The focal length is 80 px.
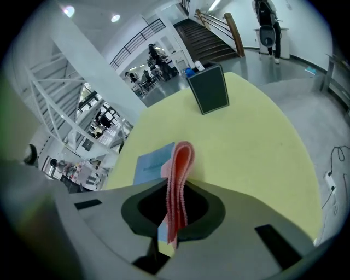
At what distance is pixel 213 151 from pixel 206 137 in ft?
0.126

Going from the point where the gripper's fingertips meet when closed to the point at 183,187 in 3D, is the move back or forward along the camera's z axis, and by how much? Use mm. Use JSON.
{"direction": "back", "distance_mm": 25}

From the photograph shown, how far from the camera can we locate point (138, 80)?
3344 millimetres

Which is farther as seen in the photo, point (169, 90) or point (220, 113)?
point (169, 90)

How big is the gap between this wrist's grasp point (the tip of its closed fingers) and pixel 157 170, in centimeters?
9.5

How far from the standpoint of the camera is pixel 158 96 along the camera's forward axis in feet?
7.508

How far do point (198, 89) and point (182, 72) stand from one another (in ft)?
10.224

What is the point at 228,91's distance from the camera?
0.233 metres

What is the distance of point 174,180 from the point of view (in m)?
0.087

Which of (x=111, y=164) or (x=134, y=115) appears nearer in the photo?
(x=134, y=115)

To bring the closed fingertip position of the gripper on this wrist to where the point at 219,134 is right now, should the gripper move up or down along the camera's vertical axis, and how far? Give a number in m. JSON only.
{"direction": "up", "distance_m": 0.060}

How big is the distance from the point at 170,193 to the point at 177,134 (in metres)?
0.175

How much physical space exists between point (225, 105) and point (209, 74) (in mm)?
94

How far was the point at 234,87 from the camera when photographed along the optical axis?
22.8cm

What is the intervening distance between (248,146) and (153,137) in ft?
0.911

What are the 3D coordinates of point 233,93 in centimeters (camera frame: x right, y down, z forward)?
(18.6, -14.2, 21.6)

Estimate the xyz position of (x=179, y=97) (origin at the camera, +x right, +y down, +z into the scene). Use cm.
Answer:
(1.7, -19.5, 38.5)

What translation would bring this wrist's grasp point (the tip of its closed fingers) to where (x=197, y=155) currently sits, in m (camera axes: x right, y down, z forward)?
(0.054, -0.015, 0.066)

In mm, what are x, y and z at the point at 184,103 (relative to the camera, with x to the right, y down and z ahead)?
(37, -141, 327)

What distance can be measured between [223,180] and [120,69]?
7.062m

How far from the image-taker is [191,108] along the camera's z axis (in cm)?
28.1

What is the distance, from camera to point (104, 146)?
0.705 meters

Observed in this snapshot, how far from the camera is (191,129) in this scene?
0.225 meters

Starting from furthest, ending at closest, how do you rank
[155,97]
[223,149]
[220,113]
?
[155,97], [220,113], [223,149]

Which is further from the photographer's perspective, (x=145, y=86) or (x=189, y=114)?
(x=145, y=86)

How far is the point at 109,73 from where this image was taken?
0.622 m

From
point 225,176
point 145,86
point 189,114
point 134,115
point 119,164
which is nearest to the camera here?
point 225,176
